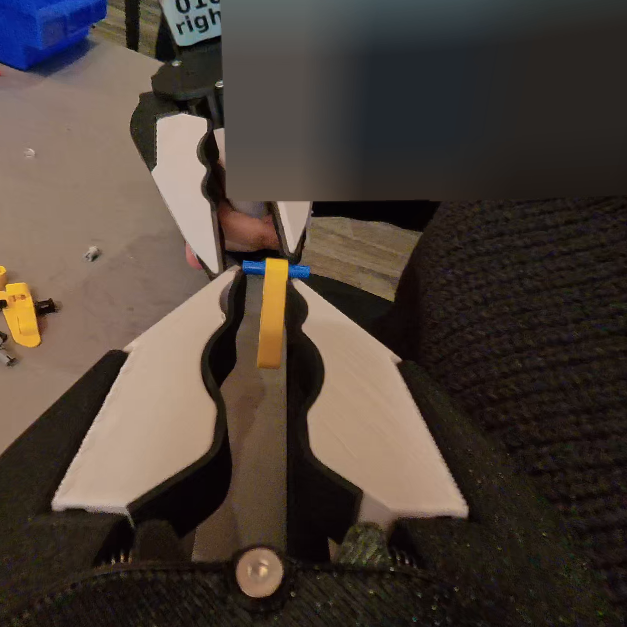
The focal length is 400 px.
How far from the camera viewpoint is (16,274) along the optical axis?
0.666 feet

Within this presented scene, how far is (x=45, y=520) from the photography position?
0.057 m

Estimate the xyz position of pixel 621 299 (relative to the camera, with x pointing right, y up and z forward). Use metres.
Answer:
(0.093, 0.004, 0.138)

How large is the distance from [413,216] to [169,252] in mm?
211

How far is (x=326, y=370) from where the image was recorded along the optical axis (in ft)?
0.300

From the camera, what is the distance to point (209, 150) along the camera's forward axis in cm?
18.2

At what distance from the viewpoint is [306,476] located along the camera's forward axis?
0.234ft

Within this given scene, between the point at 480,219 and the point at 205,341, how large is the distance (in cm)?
15.8

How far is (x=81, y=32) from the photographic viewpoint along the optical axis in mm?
453

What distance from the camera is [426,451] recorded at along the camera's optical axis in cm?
7.5

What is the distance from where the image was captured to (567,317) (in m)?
0.145

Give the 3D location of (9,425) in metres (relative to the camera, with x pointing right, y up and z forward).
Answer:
(-0.126, -0.046, 0.152)

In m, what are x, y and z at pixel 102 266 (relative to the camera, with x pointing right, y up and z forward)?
(-0.132, 0.029, 0.234)

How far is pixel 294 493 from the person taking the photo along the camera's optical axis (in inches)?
7.24

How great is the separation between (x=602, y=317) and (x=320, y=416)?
0.107 m
